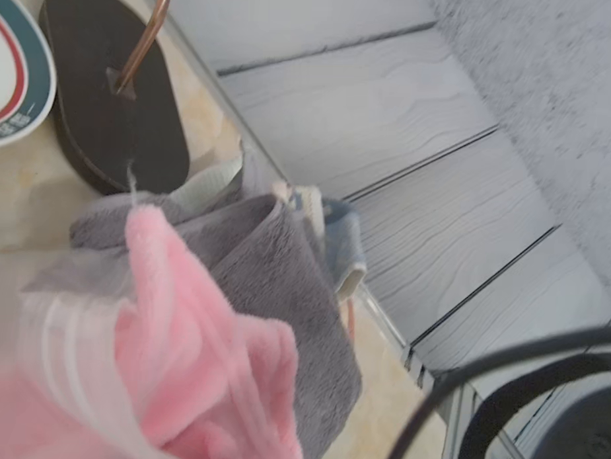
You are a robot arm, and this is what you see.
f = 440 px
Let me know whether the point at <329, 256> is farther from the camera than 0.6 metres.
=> Nope
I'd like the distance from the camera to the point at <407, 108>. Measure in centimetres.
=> 54.7 centimetres
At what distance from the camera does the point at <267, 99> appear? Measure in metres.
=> 0.564 metres
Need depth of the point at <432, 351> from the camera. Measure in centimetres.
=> 67.4 centimetres
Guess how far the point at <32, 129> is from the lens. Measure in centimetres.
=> 28.3 centimetres
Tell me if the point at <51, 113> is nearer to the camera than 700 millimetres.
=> Yep
